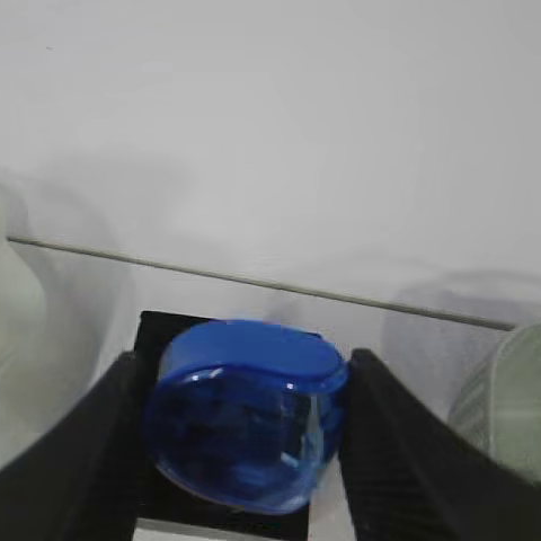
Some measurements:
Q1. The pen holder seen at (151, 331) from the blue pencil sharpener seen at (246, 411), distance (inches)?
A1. 5 inches

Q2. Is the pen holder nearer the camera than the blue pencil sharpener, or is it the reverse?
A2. The blue pencil sharpener

